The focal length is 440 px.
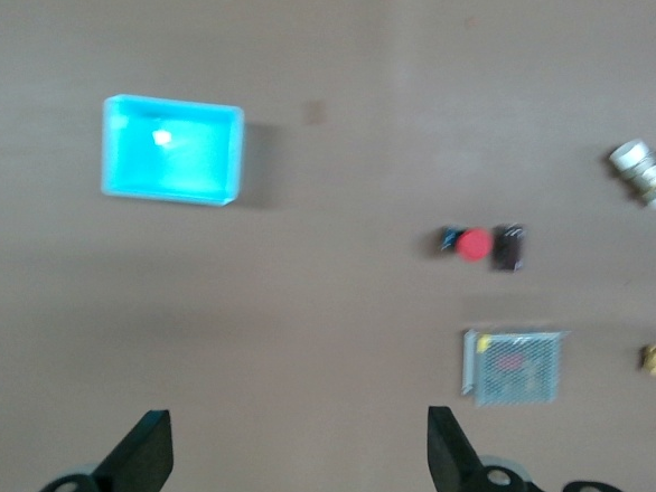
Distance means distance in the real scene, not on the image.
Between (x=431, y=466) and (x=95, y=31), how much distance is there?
61.3cm

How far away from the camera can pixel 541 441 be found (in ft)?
2.117

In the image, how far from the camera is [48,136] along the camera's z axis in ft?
1.813

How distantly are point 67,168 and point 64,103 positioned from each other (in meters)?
0.081

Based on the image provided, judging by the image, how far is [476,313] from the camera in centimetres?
61.1

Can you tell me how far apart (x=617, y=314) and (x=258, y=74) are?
1.980ft

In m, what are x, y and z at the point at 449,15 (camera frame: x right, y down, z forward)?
(0.154, -0.293, 0.552)

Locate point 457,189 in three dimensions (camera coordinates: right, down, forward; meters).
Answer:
(0.174, -0.076, 0.585)

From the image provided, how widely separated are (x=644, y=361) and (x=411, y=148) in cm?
47.2

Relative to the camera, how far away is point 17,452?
61.4 cm

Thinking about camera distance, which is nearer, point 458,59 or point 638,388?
point 458,59

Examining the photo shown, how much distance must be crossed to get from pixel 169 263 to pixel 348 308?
251 mm

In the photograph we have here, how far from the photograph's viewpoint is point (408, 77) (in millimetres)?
561

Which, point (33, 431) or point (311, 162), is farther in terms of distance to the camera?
point (33, 431)

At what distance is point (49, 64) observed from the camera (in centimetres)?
54.1

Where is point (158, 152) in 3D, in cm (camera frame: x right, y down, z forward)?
(-22.1, -12.2, 56.6)

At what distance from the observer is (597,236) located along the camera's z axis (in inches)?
23.71

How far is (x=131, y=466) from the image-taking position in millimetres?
119

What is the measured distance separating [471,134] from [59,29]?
536mm

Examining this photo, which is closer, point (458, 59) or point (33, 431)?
point (458, 59)

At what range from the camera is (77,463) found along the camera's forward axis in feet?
2.030
